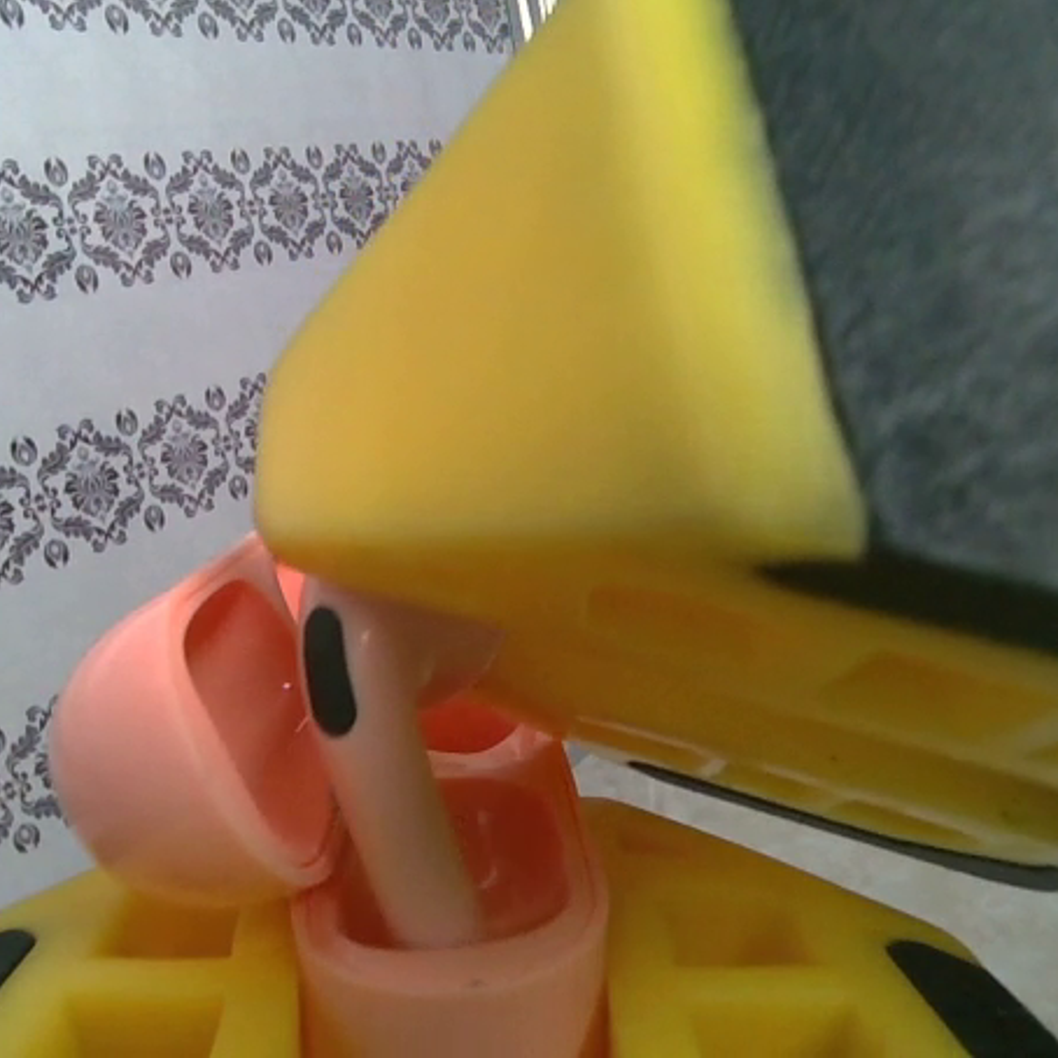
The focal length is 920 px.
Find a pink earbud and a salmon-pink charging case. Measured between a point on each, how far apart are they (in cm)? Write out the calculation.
Pink earbud: at (378, 660), depth ≈ 5.6 cm
Salmon-pink charging case: at (185, 765), depth ≈ 5.2 cm
Gap across the image ≈ 1.2 cm
Depth gap = 5.6 - 5.2 = 0.4 cm
Distance = sqrt(gap across the image^2 + depth gap^2) = sqrt(1.2^2 + 0.4^2) = 1.3 cm
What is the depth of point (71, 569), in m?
0.48
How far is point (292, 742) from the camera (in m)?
0.07
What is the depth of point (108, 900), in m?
0.07
